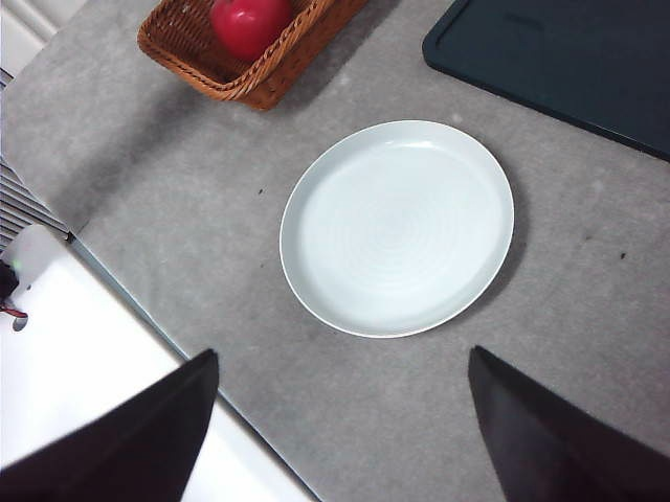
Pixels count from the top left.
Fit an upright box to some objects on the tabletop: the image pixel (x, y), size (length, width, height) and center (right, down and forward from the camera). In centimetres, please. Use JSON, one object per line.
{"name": "white plate", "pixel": [396, 229], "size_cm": [18.1, 17.8, 1.5], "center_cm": [4.4, -2.1, 37.7]}

